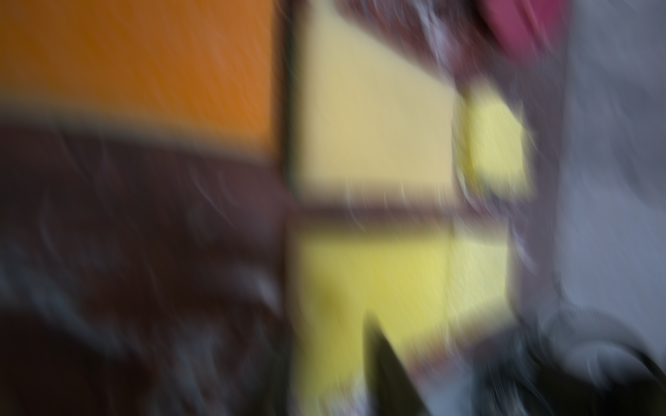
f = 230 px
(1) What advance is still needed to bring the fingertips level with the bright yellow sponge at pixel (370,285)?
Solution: 2.5 cm
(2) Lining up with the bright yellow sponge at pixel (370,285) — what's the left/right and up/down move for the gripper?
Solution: right 2.0 cm, up 0.3 cm
